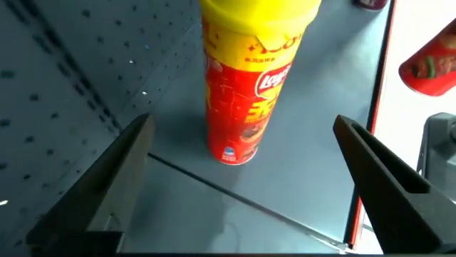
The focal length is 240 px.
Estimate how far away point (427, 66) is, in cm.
29.4
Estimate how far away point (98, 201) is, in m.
0.074
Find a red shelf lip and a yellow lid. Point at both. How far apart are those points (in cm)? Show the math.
Red shelf lip: at (352, 236), depth ~ 26.1 cm
Yellow lid: at (252, 17), depth ~ 11.5 cm
Gap across the image ~ 21.2 cm
Depth gap = 26.1 - 11.5 = 14.6 cm
Total distance = sqrt(gap across the image**2 + depth gap**2) = sqrt(21.2**2 + 14.6**2) = 25.7 cm
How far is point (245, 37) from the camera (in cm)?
12.5
